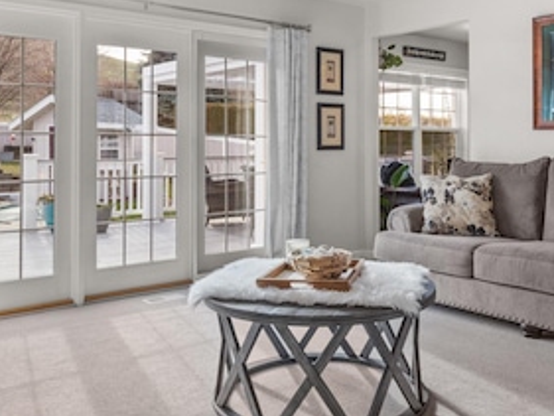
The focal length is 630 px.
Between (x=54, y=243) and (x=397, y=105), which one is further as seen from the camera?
(x=397, y=105)

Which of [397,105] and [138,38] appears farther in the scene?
[397,105]

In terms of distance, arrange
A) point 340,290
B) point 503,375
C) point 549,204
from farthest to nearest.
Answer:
point 549,204 > point 503,375 > point 340,290

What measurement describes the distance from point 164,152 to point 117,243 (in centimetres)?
74

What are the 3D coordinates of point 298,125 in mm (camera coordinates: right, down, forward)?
(184, -697, 5219)

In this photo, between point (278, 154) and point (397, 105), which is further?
point (397, 105)

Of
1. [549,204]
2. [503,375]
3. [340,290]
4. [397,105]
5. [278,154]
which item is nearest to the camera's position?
[340,290]

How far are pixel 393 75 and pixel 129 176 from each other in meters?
3.23

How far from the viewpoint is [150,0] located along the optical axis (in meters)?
4.45

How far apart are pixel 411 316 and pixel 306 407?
24.2 inches

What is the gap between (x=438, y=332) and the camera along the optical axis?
3.67 meters

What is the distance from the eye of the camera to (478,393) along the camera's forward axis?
2.80 m

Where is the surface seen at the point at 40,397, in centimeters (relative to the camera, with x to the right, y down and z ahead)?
(-100, 79, 284)

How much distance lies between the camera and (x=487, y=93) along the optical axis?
477 centimetres

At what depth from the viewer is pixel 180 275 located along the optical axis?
16.2 ft

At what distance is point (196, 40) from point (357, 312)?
313cm

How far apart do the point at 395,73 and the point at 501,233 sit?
2.81 metres

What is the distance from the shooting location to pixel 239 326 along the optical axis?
3783mm

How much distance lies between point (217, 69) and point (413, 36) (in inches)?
102

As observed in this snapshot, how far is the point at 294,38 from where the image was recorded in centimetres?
517

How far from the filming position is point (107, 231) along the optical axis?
14.8 feet

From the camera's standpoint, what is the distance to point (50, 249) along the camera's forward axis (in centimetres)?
430

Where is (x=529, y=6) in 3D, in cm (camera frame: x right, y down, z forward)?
(184, -147, 444)
